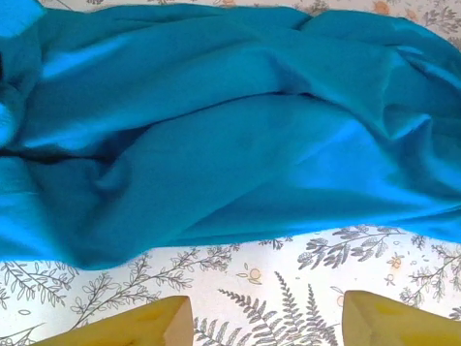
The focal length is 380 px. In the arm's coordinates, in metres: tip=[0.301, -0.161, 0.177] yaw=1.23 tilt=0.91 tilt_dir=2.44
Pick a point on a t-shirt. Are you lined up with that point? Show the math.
T-shirt: at (238, 125)
Going straight down, the gripper lands at: (160, 319)
Error right in the picture ≈ 0.032 m
Error up in the picture ≈ 0.116 m
Picture right, in the arm's axes = (cos(yaw), sin(yaw)) = (cos(1.23), sin(1.23)) = (0.334, 0.942)
Picture up, in the arm's axes = (-sin(yaw), cos(yaw)) = (-0.942, 0.334)
Move = error right × picture right + error up × picture up = 0.032 × (0.334, 0.942) + 0.116 × (-0.942, 0.334) = (-0.099, 0.069) m
New position = tip + move = (0.301, -0.161) + (-0.099, 0.069) = (0.202, -0.092) m
Length of the move = √((-0.099)² + 0.069²) = 0.121 m
Lined up (within 0.02 m)? 0.121 ≥ 0.02, so no
